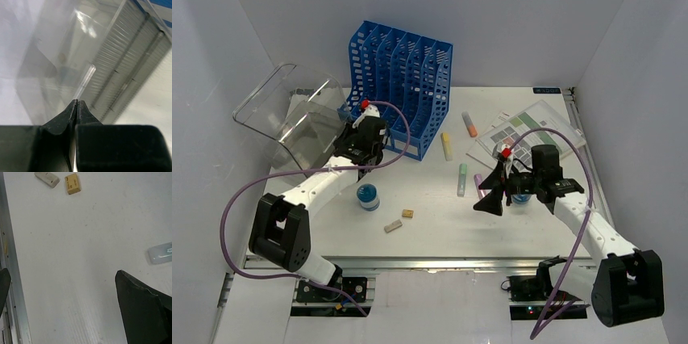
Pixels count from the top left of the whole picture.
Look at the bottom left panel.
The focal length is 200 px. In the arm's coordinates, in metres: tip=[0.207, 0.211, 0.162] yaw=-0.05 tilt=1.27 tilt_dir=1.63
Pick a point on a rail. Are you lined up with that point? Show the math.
Rail: at (5, 229)
Spot straight below the gripper: (99, 299)
Error right in the image ≈ -0.183 m
Error up in the image ≈ 0.144 m
Image right, in the arm's axes = (cos(yaw), sin(yaw)) = (cos(-0.05), sin(-0.05)) = (0.999, -0.050)
Image up, in the arm's axes = (-sin(yaw), cos(yaw)) = (0.050, 0.999)
Move = error right * image right + error up * image up = -0.183 * (0.999, -0.050) + 0.144 * (0.050, 0.999) = (-0.176, 0.153) m
Target = tip + move = (0.207, 0.211) + (-0.176, 0.153) = (0.031, 0.364) m
Length of the move = sqrt((-0.176)^2 + 0.153^2) = 0.233 m
Lined up (within 0.02 m)? 0.233 >= 0.02, so no
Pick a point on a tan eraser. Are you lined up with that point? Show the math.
Tan eraser: at (72, 183)
Spot straight below the gripper: (99, 299)
Error right in the image ≈ -0.034 m
Error up in the image ≈ 0.198 m
Image right, in the arm's axes = (cos(yaw), sin(yaw)) = (cos(-0.05), sin(-0.05)) = (0.999, -0.050)
Image up, in the arm's axes = (-sin(yaw), cos(yaw)) = (0.050, 0.999)
Move = error right * image right + error up * image up = -0.034 * (0.999, -0.050) + 0.198 * (0.050, 0.999) = (-0.024, 0.200) m
Target = tip + move = (0.207, 0.211) + (-0.024, 0.200) = (0.183, 0.411) m
Length of the move = sqrt((-0.024)^2 + 0.200^2) = 0.201 m
Lined up (within 0.02 m)? 0.201 >= 0.02, so no
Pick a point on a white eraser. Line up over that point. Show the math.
White eraser: at (47, 176)
Spot straight below the gripper: (99, 299)
Error right in the image ≈ -0.085 m
Error up in the image ≈ 0.227 m
Image right, in the arm's axes = (cos(yaw), sin(yaw)) = (cos(-0.05), sin(-0.05)) = (0.999, -0.050)
Image up, in the arm's axes = (-sin(yaw), cos(yaw)) = (0.050, 0.999)
Move = error right * image right + error up * image up = -0.085 * (0.999, -0.050) + 0.227 * (0.050, 0.999) = (-0.074, 0.231) m
Target = tip + move = (0.207, 0.211) + (-0.074, 0.231) = (0.133, 0.442) m
Length of the move = sqrt((-0.074)^2 + 0.231^2) = 0.243 m
Lined up already (within 0.02 m)? 0.243 >= 0.02, so no
